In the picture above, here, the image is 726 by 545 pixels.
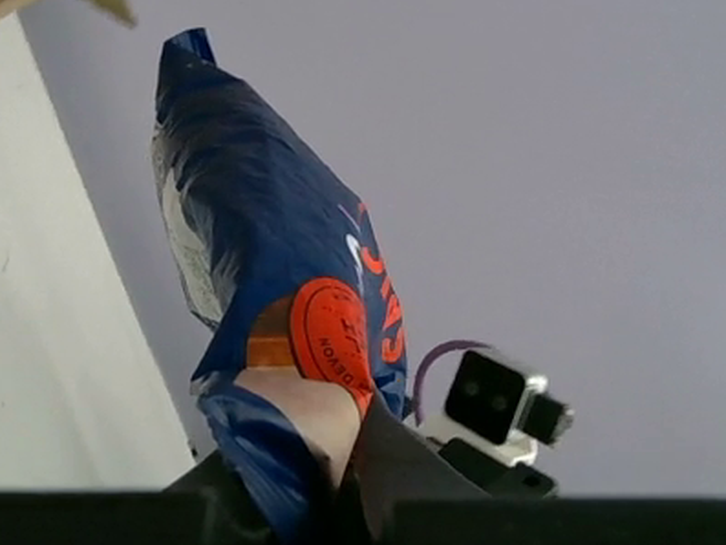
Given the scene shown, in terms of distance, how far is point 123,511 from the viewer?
3.3 cm

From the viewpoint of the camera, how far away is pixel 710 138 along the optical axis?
73.5cm

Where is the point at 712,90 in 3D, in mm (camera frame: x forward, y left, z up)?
(730, -353, 184)

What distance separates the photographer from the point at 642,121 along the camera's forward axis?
29.22 inches

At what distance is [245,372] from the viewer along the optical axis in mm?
94

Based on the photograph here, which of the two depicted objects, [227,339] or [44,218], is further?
[44,218]

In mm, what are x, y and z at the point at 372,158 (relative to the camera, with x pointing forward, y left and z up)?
(782, -10, 125)

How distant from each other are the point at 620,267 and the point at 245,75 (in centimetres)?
45.8

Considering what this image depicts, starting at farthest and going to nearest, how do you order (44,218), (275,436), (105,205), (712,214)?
1. (105,205)
2. (712,214)
3. (44,218)
4. (275,436)

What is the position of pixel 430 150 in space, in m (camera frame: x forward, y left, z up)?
(0.774, -0.072, 0.131)

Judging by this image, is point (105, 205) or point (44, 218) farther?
point (105, 205)

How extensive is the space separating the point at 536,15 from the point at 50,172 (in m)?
0.525

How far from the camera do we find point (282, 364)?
3.80 inches

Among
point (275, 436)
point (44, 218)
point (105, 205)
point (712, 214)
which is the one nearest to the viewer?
point (275, 436)

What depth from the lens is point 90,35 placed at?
0.817 m

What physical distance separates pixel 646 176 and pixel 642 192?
0.017 m

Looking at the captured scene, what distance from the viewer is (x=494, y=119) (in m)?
0.762

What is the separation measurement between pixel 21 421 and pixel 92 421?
90 mm

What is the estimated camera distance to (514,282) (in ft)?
2.544

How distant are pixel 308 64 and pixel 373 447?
2.418ft

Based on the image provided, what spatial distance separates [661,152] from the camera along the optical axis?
2.437 ft

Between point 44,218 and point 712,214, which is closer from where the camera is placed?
point 44,218

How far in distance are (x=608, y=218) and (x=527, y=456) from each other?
0.454 m
